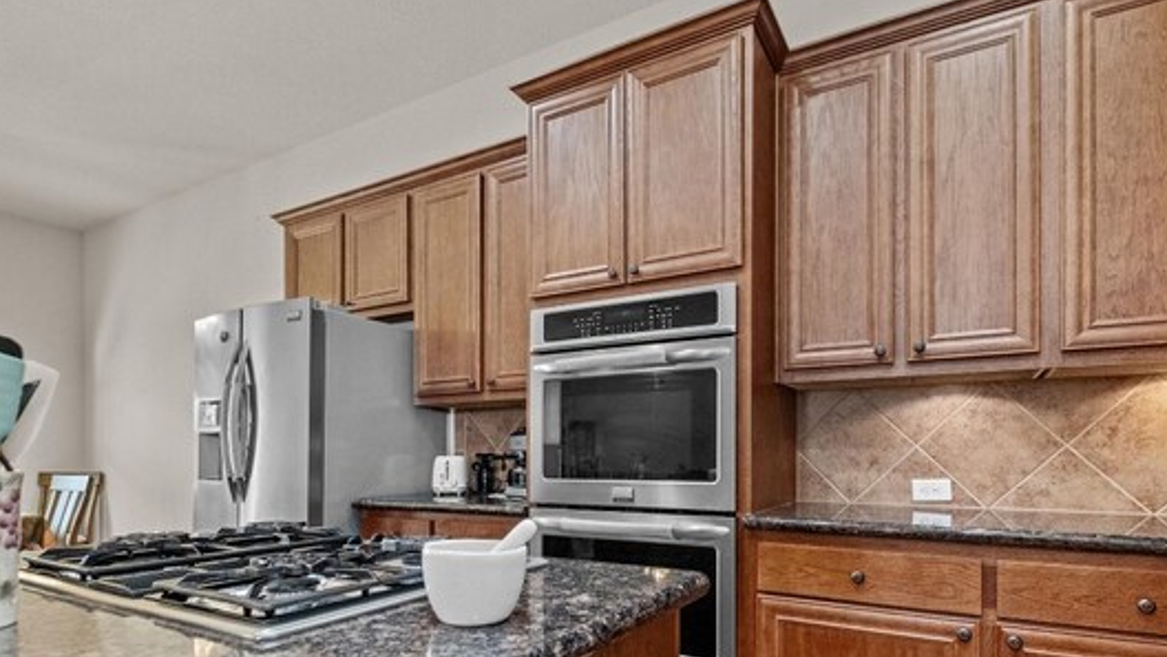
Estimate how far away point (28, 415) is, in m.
0.822
